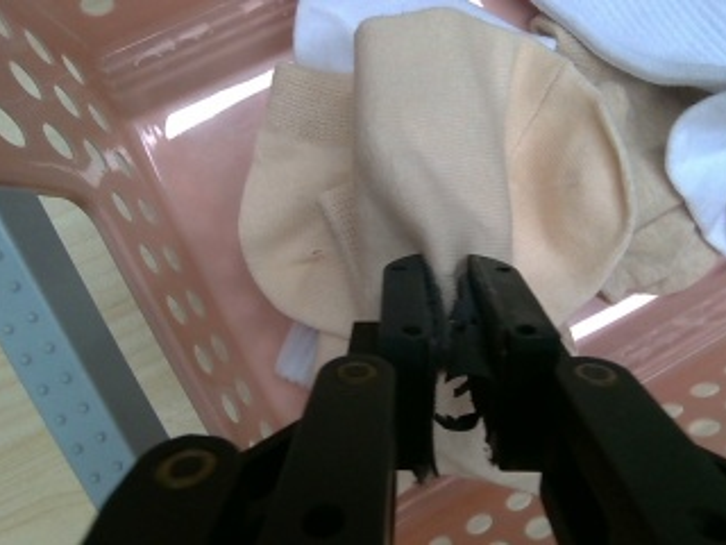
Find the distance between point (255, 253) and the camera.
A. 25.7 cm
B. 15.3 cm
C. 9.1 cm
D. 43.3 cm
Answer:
B.
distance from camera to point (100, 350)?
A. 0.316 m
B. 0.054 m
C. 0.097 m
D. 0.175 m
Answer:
C.
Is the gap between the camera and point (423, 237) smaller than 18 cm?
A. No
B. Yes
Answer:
B.
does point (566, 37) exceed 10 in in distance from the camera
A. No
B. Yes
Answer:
A.
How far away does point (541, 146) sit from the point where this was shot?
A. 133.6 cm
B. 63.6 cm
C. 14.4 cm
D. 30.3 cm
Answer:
C.
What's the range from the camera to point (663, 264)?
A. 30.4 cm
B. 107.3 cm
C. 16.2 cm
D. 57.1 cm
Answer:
C.
